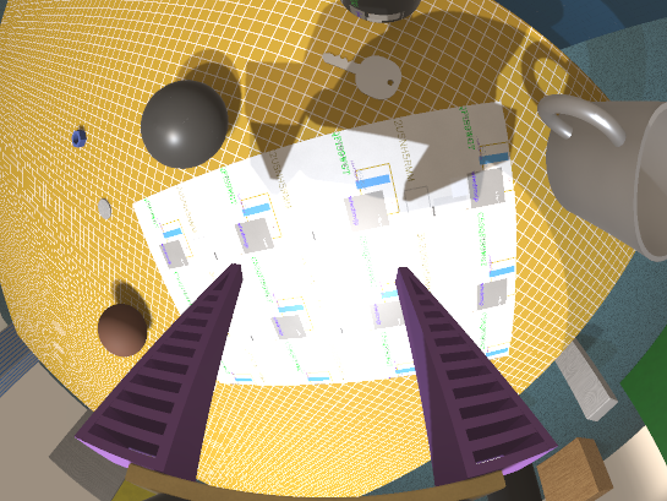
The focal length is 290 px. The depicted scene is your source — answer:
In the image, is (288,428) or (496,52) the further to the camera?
(288,428)

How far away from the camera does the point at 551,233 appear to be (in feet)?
0.57

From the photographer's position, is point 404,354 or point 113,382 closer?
point 404,354

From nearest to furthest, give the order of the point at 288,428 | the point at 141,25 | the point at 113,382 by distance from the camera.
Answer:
the point at 141,25, the point at 288,428, the point at 113,382

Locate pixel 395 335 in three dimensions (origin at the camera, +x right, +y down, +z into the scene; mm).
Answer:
(51, 68, 223)

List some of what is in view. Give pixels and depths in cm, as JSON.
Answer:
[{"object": "mug", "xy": [613, 168], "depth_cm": 9.0}, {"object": "ball", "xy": [184, 124], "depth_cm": 12.8}, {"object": "coin", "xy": [104, 208], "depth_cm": 21.4}, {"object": "nut", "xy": [78, 139], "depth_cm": 18.2}, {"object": "key", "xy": [371, 74], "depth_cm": 15.0}]

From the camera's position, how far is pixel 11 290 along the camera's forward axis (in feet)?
1.14

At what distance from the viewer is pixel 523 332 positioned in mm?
209

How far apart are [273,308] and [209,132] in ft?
0.47

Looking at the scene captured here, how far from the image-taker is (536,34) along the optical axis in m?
0.12

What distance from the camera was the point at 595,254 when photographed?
0.17m

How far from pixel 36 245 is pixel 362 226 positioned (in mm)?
462

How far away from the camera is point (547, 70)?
5.12 inches

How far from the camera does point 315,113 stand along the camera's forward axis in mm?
167

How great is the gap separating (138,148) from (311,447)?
0.39 metres

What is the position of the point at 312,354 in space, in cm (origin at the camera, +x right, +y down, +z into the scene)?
(-1.8, 9.2, 24.3)

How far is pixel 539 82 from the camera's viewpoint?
0.444 feet

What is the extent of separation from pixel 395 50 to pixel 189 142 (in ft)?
0.44
